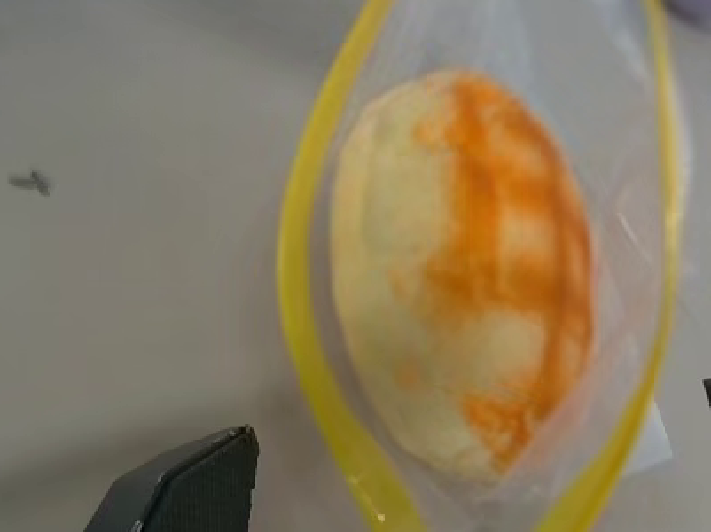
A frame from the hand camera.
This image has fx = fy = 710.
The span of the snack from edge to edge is 5.8 centimeters.
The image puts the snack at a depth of 14.0 centimeters.
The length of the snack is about 9.1 centimeters.
